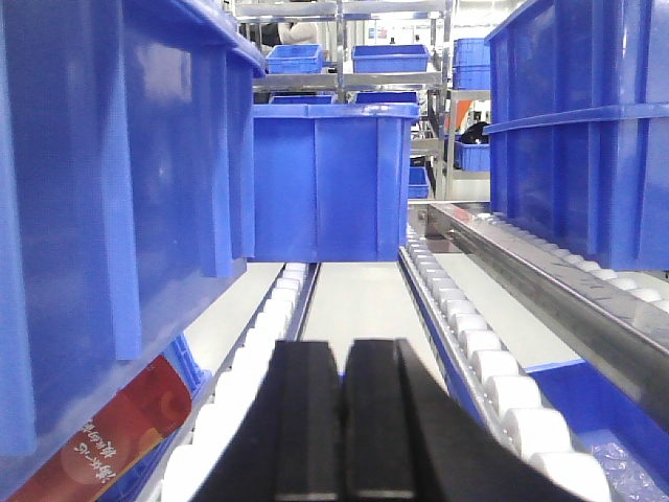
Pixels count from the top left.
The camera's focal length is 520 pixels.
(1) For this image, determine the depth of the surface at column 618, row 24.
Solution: 53.7 cm or so.
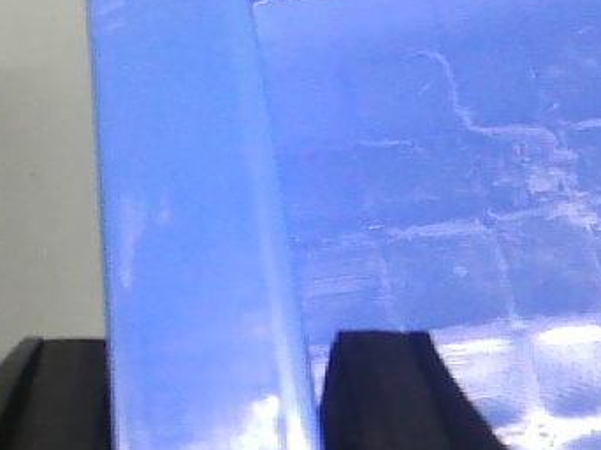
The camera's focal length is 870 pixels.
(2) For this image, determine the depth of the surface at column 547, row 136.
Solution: 29.6 cm or so.
